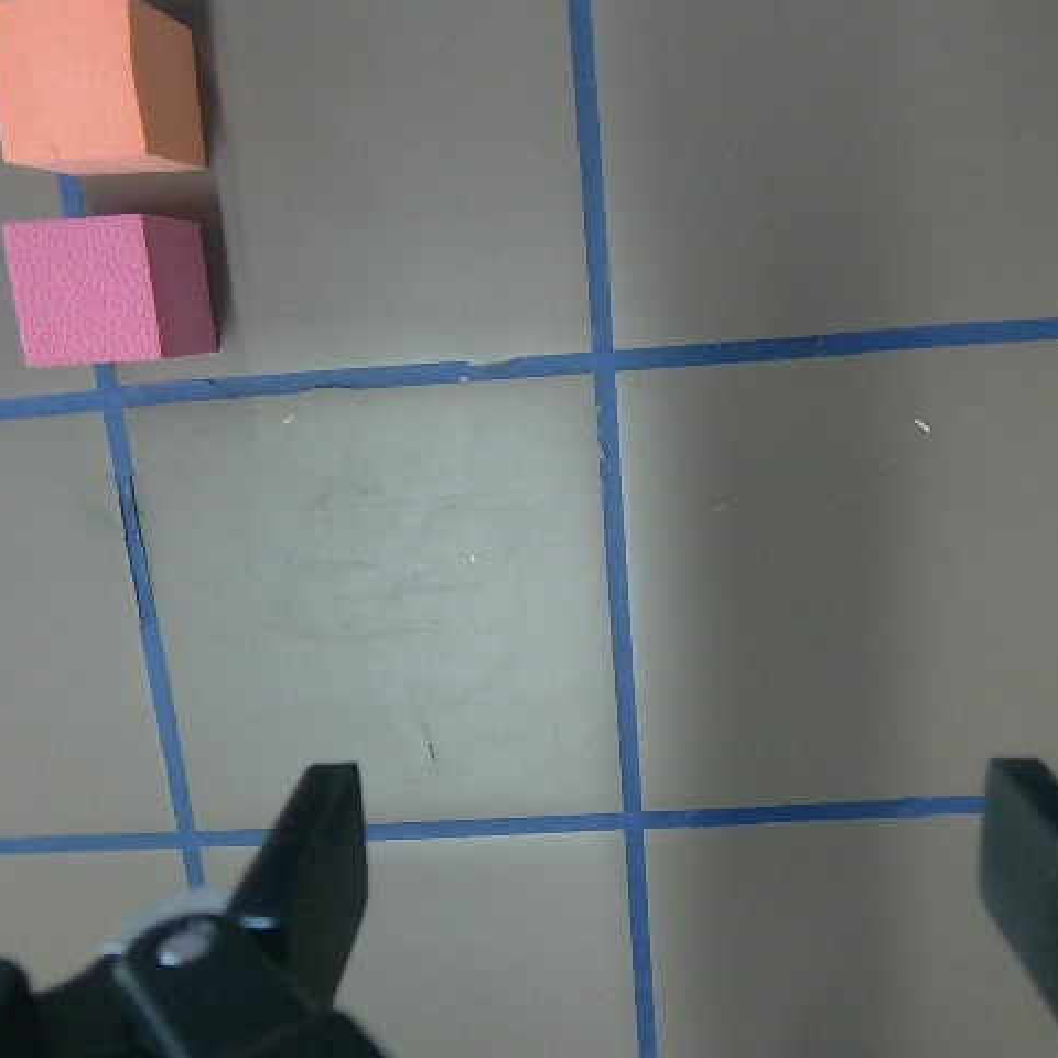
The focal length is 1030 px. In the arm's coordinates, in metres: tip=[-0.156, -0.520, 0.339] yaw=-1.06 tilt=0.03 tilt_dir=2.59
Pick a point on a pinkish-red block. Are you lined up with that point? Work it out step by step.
Pinkish-red block: pixel (106, 287)
Where the gripper would land: (657, 449)
Gap right in the image ≈ -0.228 m
Gap up in the image ≈ 0.080 m
Image right, in the arm's axes = (cos(yaw), sin(yaw)) = (cos(-1.06), sin(-1.06)) = (0.489, -0.872)
Image up, in the arm's axes = (-sin(yaw), cos(yaw)) = (0.872, 0.489)
Move = gap right · image right + gap up · image up = -0.228 · (0.489, -0.872) + 0.080 · (0.872, 0.489) = (-0.042, 0.238) m
New position = tip + move = (-0.156, -0.520) + (-0.042, 0.238) = (-0.198, -0.282) m
Distance to move = √((-0.042)² + 0.238²) = 0.242 m
Lined up (within 0.02 m)? 0.242 ≥ 0.02, so no
